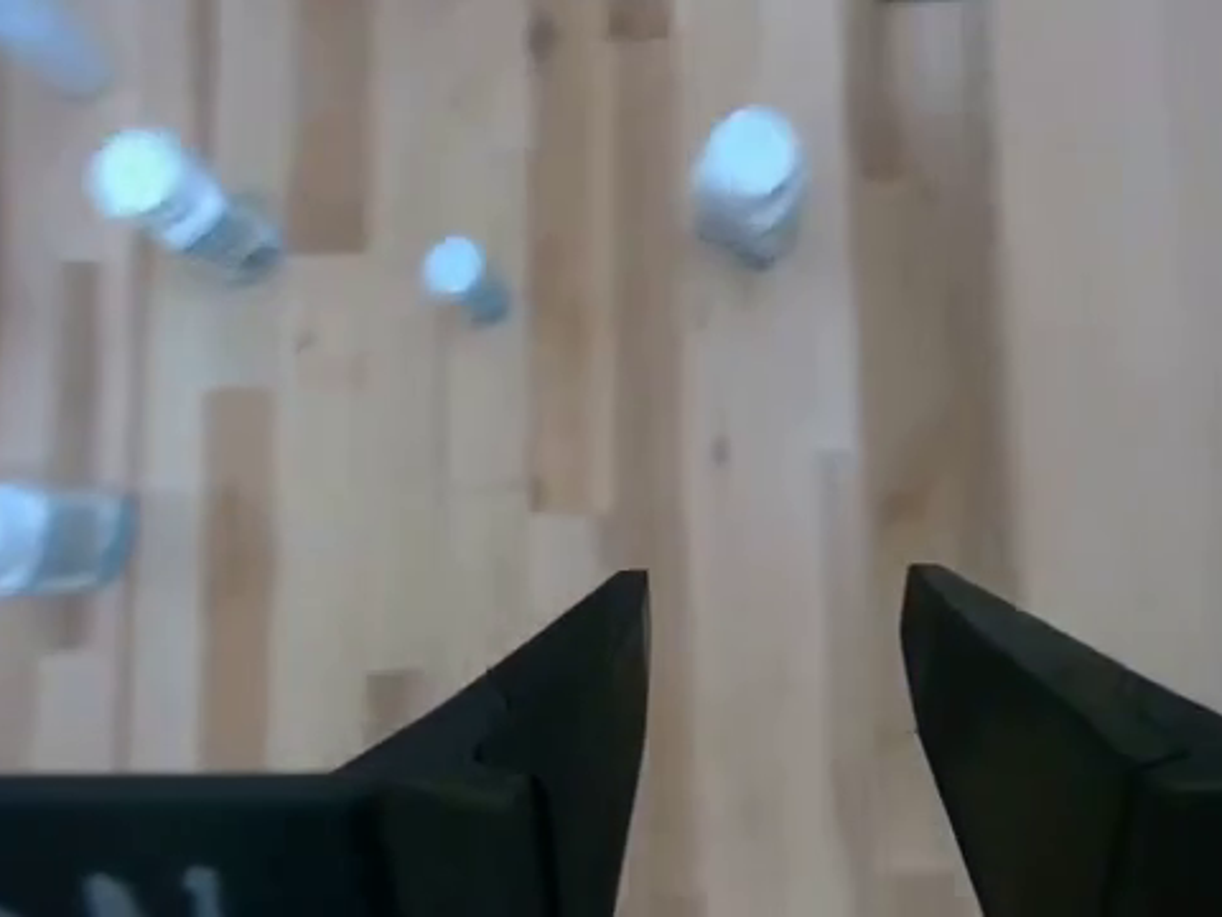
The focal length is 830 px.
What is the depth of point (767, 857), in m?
0.417
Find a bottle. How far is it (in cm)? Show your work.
Position in the image: (8, 538)
Edge pixels: (10, 595), (21, 484)
Span in pixels = √((21 − 10)² + (595 − 484)²) = 112 px
True span ≈ 5.2 cm
Distance = focal length × true span / span in pixels = 830 × 5.2 / 112 = 38.5 cm
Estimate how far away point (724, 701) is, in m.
0.425
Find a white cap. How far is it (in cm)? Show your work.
Position in the image: (749, 164)
Edge pixels: (707, 145), (797, 161)
Span in pixels = √((797 − 707)² + (161 − 145)²) = 91 px
True span ≈ 4.1 cm
Distance = focal length × true span / span in pixels = 830 × 4.1 / 91 = 37.4 cm
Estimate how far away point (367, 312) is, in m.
0.448
